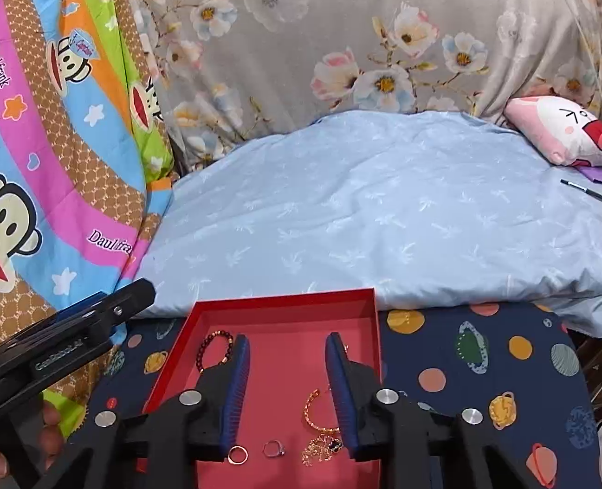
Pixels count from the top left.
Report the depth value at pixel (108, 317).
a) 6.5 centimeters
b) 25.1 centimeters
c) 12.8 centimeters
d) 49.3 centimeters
c
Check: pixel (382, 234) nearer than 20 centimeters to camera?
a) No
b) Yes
a
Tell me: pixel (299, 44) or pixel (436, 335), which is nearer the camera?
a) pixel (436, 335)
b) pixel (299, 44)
a
